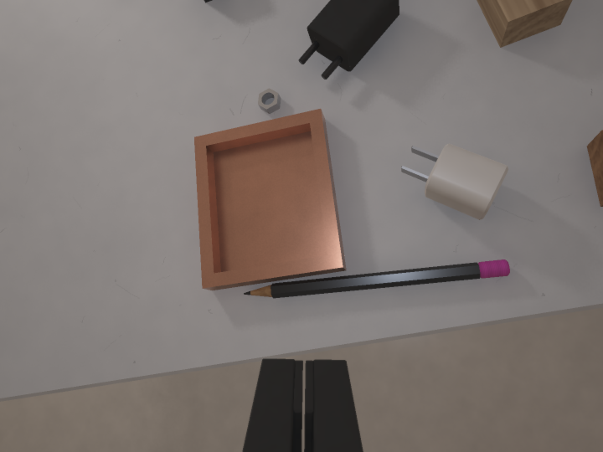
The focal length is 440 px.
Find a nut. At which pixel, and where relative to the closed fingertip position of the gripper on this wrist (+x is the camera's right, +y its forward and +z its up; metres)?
[265,97], offset (-0.024, 0.155, 0.132)

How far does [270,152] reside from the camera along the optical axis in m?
0.28

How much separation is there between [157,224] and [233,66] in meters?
0.12

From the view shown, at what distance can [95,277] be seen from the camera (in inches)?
11.37

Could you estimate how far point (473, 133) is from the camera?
0.827 feet

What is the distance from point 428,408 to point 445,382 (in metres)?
0.07

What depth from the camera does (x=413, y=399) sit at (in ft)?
3.09

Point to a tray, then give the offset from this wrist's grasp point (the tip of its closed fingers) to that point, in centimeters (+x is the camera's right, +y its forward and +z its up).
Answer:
[267, 202], offset (-2.1, 13.7, 6.2)

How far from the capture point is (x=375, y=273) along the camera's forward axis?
0.793ft

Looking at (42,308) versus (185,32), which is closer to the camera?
(42,308)

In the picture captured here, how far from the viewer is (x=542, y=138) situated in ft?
0.80

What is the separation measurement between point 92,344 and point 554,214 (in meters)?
0.28

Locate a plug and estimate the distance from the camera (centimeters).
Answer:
[348,31], 25.8 centimeters

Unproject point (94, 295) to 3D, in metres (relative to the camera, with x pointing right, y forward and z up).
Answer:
(-0.134, 0.286, -0.045)

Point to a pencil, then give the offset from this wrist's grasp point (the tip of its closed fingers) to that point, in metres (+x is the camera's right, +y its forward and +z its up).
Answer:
[385, 279], offset (0.044, 0.105, 0.019)

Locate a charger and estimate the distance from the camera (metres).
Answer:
(461, 179), 0.221 metres

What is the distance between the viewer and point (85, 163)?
312mm

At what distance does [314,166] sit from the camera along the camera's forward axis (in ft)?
0.88

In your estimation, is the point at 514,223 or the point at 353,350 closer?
the point at 514,223

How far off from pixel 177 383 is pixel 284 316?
930 millimetres

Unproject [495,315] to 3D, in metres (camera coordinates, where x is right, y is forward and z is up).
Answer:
(0.100, 0.228, -0.046)

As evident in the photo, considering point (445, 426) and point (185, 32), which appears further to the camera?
point (445, 426)
